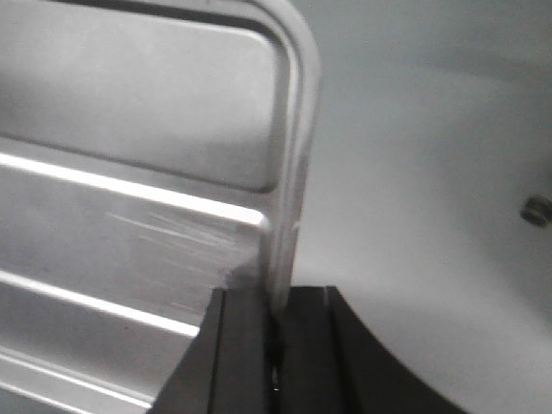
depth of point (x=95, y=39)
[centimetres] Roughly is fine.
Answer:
11 centimetres.
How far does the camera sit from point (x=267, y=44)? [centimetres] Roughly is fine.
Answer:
10 centimetres.
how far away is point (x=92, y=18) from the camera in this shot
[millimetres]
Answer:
111 millimetres.
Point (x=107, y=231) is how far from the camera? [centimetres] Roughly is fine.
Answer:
14 centimetres.
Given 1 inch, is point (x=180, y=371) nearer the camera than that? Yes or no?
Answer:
No.
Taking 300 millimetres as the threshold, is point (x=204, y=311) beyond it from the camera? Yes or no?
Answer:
No.
